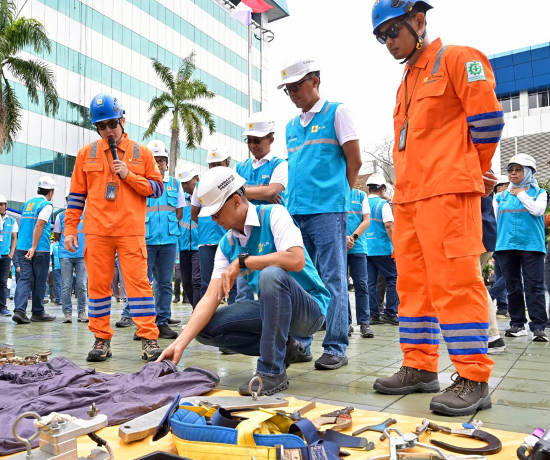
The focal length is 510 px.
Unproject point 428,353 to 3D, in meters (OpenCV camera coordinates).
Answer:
(1.02, 0.82, 3.39)

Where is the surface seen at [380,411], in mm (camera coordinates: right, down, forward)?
(604, 1038, 2916)

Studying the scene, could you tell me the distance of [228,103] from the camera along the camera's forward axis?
149 feet

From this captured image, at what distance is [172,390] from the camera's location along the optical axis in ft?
10.4

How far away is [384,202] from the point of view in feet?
28.2

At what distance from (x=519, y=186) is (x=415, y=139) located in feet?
14.3

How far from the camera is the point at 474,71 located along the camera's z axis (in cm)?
299

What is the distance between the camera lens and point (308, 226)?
4.49m

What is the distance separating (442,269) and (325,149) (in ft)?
5.90

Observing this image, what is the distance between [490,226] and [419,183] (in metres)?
2.95

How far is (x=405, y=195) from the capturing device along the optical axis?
3314mm

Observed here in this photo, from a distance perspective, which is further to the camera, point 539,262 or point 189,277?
point 189,277

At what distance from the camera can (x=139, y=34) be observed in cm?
3606

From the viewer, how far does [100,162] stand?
16.5ft

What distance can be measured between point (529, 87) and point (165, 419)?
5642 centimetres

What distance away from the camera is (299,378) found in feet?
12.8

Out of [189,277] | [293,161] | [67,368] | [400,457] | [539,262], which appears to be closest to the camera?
[400,457]

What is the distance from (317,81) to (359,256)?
3.30 m

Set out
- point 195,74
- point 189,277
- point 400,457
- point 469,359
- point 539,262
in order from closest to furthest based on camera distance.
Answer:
point 400,457 → point 469,359 → point 539,262 → point 189,277 → point 195,74

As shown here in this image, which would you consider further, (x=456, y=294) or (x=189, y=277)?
(x=189, y=277)

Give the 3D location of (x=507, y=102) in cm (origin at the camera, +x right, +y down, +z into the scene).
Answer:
(2367, -1304, 5197)

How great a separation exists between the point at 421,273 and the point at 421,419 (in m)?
0.98

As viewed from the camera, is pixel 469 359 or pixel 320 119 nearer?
pixel 469 359
